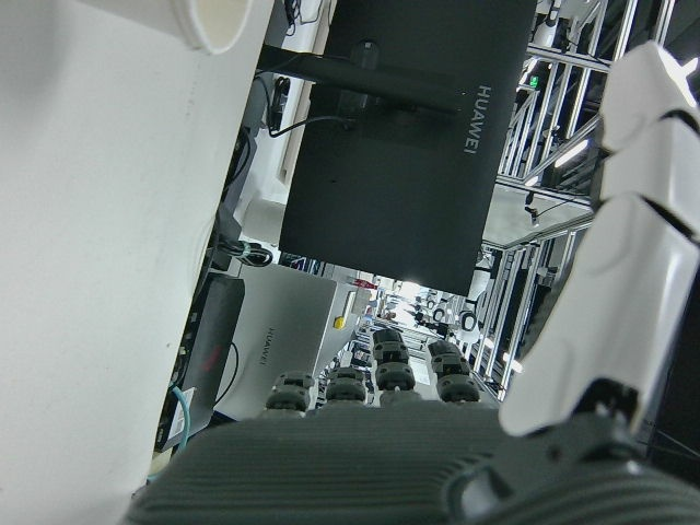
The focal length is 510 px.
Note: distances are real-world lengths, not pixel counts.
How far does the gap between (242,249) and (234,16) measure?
485mm

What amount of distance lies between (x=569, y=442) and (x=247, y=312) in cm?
91.7

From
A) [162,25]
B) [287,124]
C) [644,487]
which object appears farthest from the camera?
[287,124]

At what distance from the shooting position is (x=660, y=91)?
10.2 centimetres

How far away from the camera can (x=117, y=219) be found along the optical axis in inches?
16.76

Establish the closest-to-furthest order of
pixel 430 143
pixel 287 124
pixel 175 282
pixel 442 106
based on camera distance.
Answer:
pixel 175 282 → pixel 442 106 → pixel 430 143 → pixel 287 124

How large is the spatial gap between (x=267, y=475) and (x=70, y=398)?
41.1 cm

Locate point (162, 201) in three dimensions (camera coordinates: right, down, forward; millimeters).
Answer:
(-183, -62, 491)

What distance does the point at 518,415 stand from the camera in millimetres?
86

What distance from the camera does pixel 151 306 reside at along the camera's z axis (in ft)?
1.72

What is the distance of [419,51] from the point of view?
79.8 centimetres

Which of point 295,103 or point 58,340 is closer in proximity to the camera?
point 58,340

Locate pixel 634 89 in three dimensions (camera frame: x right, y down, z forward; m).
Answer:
(0.060, -0.037, 0.107)

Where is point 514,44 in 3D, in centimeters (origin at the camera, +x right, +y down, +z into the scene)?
(24.9, -33.9, 77.3)

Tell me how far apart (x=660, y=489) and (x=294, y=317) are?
89.0 cm

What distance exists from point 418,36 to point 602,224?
2.606 ft

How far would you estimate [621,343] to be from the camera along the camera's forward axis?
0.262 ft

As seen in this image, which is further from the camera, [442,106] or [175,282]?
[442,106]

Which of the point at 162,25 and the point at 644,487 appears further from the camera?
the point at 162,25

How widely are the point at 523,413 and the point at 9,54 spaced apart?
0.33m

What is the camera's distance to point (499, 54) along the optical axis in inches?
30.50

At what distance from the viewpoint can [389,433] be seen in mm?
97

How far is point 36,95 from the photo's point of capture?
0.31 meters
